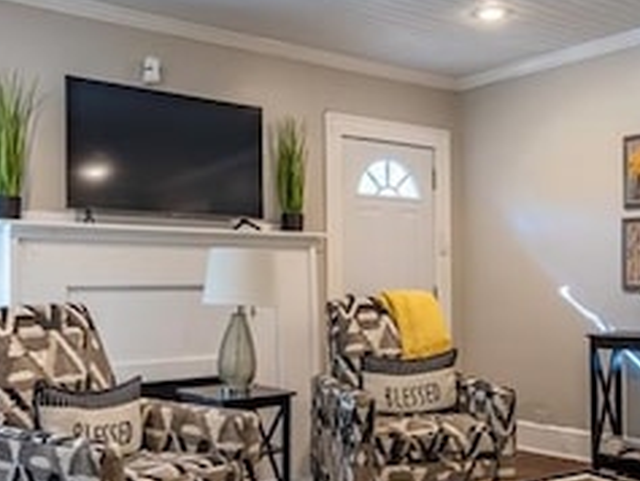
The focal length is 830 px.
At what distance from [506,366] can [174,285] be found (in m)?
2.35

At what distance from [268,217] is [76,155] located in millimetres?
1173

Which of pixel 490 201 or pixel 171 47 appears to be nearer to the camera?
pixel 171 47

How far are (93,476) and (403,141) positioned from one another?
3585mm

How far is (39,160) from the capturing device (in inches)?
160

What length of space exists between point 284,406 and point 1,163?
1694 mm

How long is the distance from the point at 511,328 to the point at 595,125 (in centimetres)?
139

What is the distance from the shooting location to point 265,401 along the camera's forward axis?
3779 mm

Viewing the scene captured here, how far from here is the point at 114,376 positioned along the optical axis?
372 centimetres

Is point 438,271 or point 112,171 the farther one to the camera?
point 438,271

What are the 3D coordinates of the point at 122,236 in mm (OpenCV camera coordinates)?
(-966, -10, 4123)

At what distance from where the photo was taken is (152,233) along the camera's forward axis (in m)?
4.21

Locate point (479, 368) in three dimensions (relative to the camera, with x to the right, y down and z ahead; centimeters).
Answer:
(111, 89, 562)

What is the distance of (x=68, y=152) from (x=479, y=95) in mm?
2880

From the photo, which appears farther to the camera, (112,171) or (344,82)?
(344,82)

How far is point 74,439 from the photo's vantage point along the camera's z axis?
2.58 m

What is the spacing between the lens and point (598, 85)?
195 inches

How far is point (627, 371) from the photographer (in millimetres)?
4676

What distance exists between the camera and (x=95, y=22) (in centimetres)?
427

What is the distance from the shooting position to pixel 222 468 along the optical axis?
2861 millimetres

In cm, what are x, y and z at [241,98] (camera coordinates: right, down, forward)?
(-44, -80, 480)
